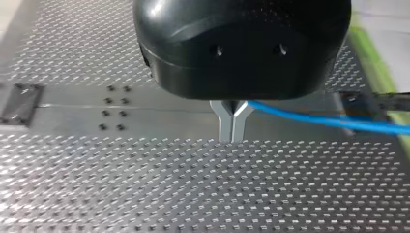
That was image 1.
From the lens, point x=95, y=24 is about 68 centimeters away.
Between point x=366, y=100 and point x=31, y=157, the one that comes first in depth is point x=31, y=157.
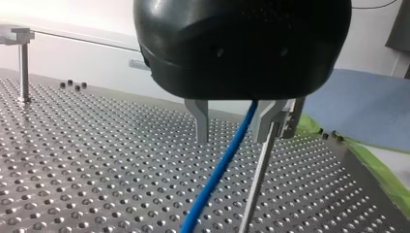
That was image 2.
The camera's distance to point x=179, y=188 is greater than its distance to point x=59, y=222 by 7 centimeters.
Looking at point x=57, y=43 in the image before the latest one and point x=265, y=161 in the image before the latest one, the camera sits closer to point x=265, y=161 in the image before the latest one.
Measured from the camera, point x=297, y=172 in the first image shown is 49 centimeters away.
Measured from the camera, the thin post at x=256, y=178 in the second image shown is 22 centimeters away.
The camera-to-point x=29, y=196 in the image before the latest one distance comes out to 44 centimeters.
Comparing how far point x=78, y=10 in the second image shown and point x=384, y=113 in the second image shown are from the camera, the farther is point x=78, y=10 in the second image shown.
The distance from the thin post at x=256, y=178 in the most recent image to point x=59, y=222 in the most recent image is 16 centimeters.
